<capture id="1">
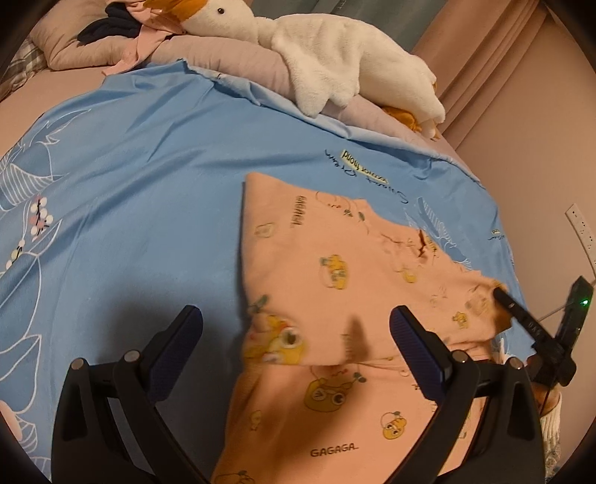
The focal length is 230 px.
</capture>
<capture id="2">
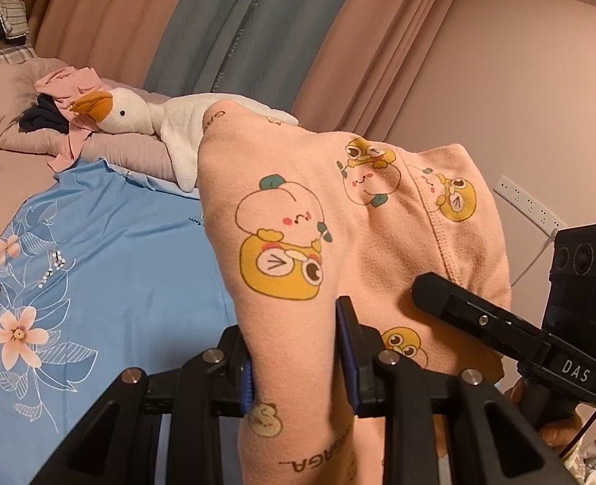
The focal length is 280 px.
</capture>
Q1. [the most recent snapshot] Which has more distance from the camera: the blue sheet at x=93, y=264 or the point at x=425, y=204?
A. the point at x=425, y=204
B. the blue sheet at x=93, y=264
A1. B

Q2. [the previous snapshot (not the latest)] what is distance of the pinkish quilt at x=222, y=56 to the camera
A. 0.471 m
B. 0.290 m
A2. B

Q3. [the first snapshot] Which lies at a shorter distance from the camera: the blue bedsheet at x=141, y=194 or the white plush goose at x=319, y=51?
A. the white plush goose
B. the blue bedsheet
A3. B

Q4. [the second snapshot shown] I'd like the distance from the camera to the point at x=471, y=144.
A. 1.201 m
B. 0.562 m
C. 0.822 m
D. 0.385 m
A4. A

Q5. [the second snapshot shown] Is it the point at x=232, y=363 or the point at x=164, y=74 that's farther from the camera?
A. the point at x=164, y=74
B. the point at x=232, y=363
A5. A

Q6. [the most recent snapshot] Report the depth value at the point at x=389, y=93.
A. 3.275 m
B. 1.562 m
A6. B

